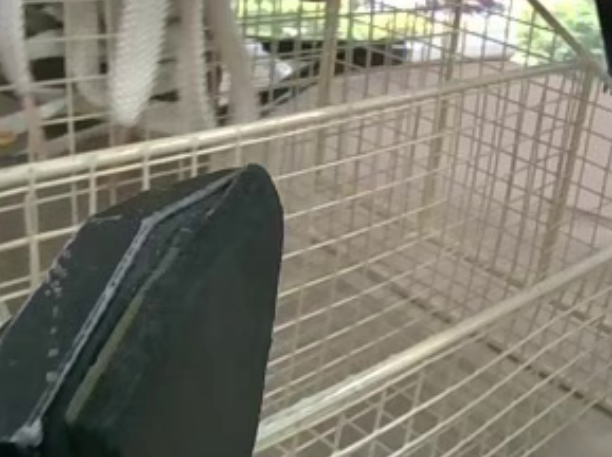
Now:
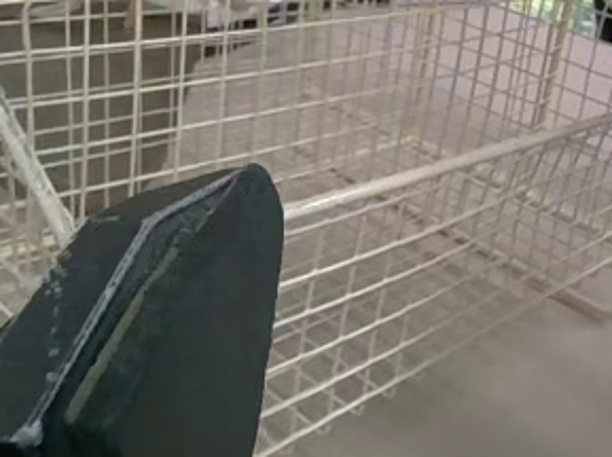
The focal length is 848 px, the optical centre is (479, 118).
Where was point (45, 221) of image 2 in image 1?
hidden
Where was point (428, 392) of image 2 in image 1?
out of view
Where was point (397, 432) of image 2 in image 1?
out of view
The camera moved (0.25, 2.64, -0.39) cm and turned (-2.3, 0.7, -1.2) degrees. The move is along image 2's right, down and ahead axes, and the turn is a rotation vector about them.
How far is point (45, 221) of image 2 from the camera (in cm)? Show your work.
Same point in image 1: hidden, so can't triangulate
Depth by eye ~ 14.7 cm
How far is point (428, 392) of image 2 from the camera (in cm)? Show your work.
Same point in image 1: out of view, so can't triangulate
Depth by eye ~ 28.8 cm
